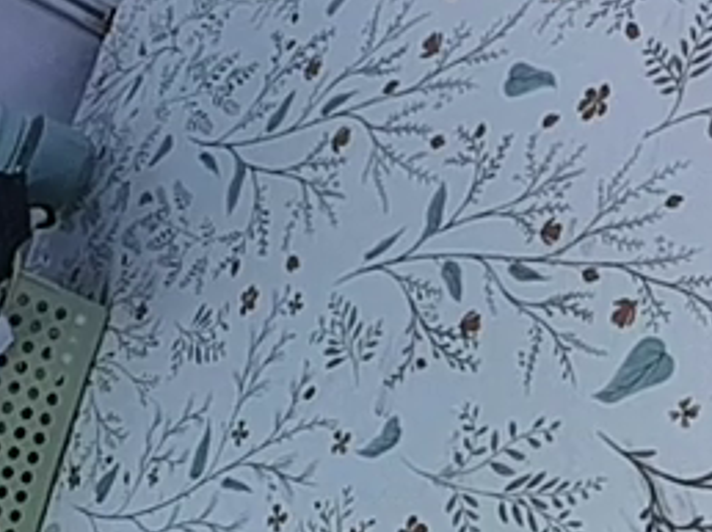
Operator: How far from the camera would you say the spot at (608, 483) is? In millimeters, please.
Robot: I'd estimate 324 millimeters.
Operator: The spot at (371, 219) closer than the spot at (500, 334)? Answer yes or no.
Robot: No
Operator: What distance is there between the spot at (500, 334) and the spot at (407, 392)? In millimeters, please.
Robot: The distance is about 55 millimeters.
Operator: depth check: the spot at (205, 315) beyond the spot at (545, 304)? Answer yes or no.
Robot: Yes
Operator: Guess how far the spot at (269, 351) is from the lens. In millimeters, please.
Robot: The spot at (269, 351) sits about 505 millimeters away.
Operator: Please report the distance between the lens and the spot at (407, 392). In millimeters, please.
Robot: Maybe 416 millimeters.
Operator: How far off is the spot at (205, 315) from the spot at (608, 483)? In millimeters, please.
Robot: About 306 millimeters, straight-line.
